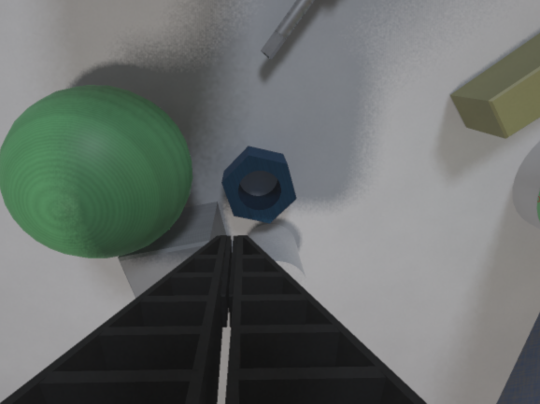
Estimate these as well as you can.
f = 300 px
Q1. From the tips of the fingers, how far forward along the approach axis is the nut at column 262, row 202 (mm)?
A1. approx. 46mm

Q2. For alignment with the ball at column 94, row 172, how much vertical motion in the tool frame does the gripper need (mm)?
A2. up by 33mm

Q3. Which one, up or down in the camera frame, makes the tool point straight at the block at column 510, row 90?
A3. up

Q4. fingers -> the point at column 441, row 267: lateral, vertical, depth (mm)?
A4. right by 124mm / down by 53mm / forward by 56mm

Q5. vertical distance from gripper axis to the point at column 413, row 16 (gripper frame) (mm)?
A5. up by 82mm

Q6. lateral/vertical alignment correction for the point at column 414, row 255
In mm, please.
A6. right by 105mm / down by 44mm

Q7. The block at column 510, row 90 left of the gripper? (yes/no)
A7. no

